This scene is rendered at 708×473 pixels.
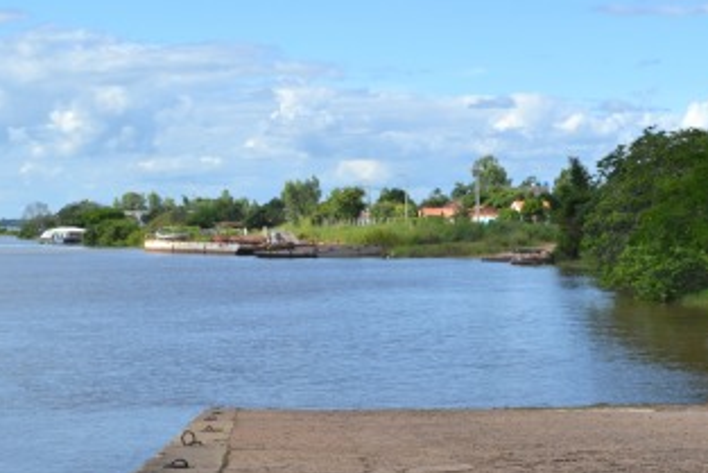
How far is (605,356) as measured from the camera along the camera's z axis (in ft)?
119

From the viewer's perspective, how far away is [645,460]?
13.2m

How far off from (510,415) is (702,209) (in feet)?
129

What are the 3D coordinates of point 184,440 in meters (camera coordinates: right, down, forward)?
(-1.71, 2.06, 15.35)

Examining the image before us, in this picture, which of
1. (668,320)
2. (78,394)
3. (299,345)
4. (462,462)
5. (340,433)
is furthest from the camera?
(668,320)

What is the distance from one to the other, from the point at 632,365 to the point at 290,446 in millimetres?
19528

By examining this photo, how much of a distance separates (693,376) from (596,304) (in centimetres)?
3048

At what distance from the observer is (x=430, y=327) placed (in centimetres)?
4814

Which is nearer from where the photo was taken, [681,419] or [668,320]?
[681,419]

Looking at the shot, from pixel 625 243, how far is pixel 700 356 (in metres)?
40.1

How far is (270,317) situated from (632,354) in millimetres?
20125

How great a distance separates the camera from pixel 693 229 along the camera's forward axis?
60.6 meters

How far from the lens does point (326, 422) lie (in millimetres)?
19886

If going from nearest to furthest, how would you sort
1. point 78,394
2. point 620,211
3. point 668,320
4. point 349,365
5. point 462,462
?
point 462,462, point 78,394, point 349,365, point 668,320, point 620,211

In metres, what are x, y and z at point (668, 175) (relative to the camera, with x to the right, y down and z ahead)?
(14.54, -2.83, 70.06)

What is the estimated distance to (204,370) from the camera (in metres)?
34.0

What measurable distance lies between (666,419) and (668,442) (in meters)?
3.95

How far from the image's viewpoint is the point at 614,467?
12.8 m

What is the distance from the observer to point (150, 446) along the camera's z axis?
2081cm

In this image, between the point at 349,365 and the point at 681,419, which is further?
the point at 349,365

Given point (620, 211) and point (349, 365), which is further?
point (620, 211)

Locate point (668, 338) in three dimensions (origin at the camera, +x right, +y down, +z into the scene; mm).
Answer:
(8741, 2825, 41915)

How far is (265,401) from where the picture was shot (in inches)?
1080
